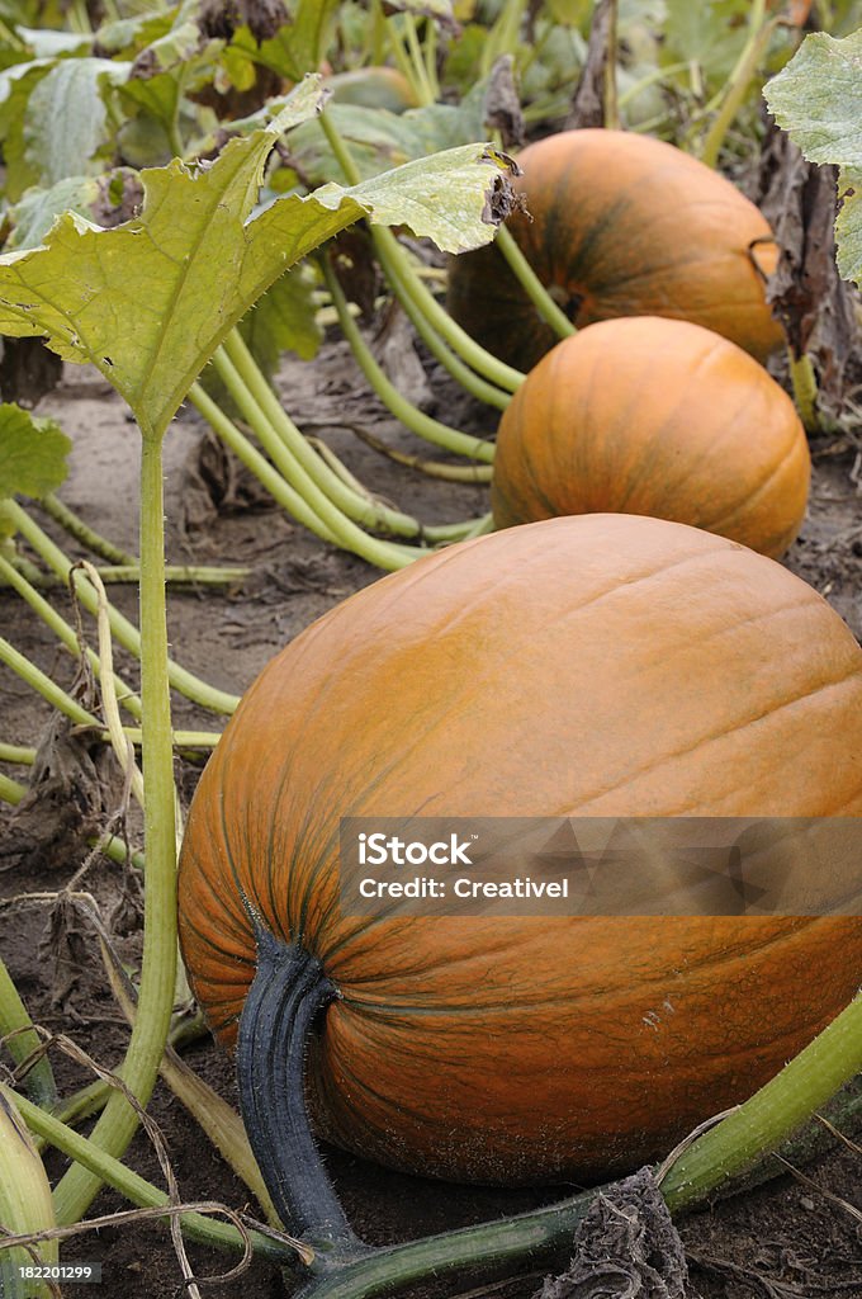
> Report the point-to-point distance between the pumpkin leaf at [387, 136] and the pumpkin at [623, 246].
(A) 0.4 metres
(B) 0.3 metres
B
> The pumpkin at [623, 246] length?
(A) 0.2 metres
(B) 0.3 metres
(C) 0.7 metres
(D) 1.3 metres
B
> Tell me the distance from the camera to the pumpkin leaf at [387, 136].
(A) 11.3 metres
(B) 6.6 metres
(C) 2.2 metres
(D) 3.8 metres
C
